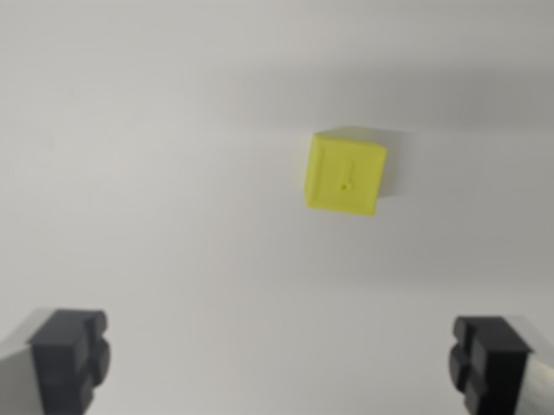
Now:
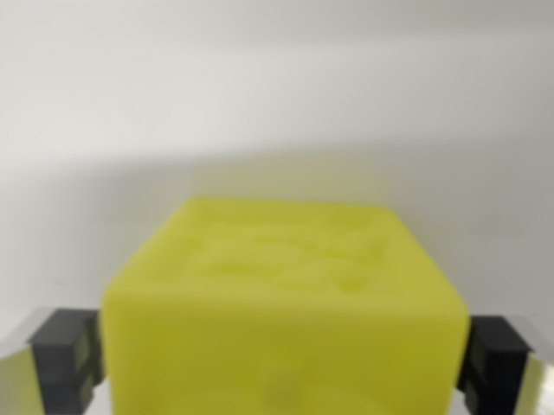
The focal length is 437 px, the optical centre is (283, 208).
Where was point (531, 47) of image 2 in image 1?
[415, 93]
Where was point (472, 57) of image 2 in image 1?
[398, 95]
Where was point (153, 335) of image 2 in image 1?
[322, 148]
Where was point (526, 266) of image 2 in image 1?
[414, 161]
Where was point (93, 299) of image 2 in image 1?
[276, 162]
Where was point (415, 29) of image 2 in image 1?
[383, 86]
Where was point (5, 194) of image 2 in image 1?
[257, 125]
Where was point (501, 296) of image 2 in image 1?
[406, 171]
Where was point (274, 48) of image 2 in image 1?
[343, 88]
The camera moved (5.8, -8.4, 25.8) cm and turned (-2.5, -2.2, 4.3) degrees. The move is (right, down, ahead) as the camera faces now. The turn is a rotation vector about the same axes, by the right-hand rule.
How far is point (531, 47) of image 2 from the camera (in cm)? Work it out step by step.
In image 1: (415, 93)
Lens distortion: small
Corrected for the turn = (415, 93) rotated by (2.5, 2.2, -4.3) degrees = (425, 60)
Parallax in x = 425 - 531 = -106 px
Pixels from centre = 425 - 283 = 142 px
Depth = (focal length * move right - pixels from centre * move ahead) / parallax = (437 * 5.8 - 142 * 25.8) / (-106) = (2534.6 - 3663.6) / (-106) = -1129 / (-106) = 10.7 cm
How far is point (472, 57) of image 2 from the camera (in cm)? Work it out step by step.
In image 1: (398, 95)
Lens distortion: small
Corrected for the turn = (398, 95) rotated by (2.5, 2.2, -4.3) degrees = (408, 64)
Parallax in x = 408 - 472 = -64 px
Pixels from centre = 408 - 283 = 125 px
Depth = (focal length * move right - pixels from centre * move ahead) / parallax = (437 * 5.8 - 125 * 25.8) / (-64) = (2534.6 - 3225) / (-64) = -690.4 / (-64) = 10.8 cm
